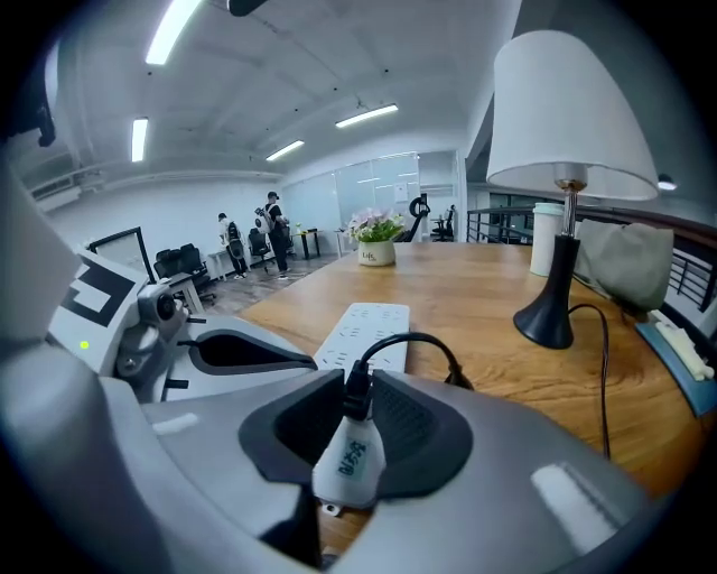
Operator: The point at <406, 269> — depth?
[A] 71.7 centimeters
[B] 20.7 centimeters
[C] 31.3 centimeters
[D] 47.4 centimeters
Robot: D
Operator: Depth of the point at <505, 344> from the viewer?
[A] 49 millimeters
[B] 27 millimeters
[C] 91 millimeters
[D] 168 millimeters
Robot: D
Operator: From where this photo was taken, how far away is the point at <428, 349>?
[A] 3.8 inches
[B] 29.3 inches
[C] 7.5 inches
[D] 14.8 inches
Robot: C
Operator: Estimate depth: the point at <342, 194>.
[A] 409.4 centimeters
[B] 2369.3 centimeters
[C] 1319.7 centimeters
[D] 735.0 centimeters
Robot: A
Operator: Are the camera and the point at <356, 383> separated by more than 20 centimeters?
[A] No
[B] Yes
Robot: A
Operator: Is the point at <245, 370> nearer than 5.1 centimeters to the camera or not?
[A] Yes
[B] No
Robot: B
